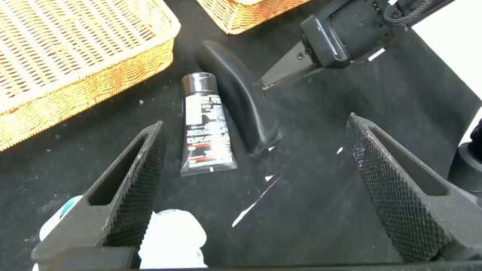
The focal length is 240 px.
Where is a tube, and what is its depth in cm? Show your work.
Pixel: (205, 124)
Endpoints: (194, 73), (209, 172)
Apparent size = √((209 - 194)² + (172 - 73)²) = 100 px
Real size ≈ 12.9 cm
Depth = focal length · real size / apparent size = 240 · 12.9 / 100 = 31.0 cm
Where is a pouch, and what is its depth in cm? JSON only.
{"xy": [237, 90], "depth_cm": 33.9}
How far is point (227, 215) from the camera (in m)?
0.30
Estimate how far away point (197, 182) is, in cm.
30.7
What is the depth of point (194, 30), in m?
0.40
